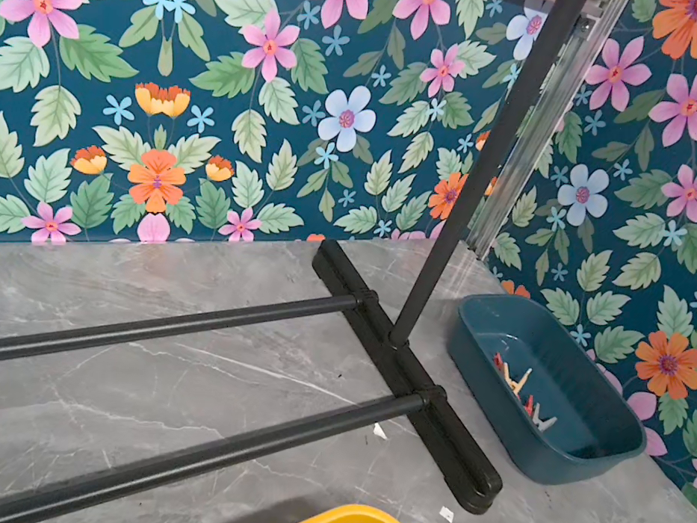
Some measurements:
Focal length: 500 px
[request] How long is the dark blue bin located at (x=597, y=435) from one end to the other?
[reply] Approx. 26.2 cm
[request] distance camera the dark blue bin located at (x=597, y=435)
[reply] Approx. 64.0 cm
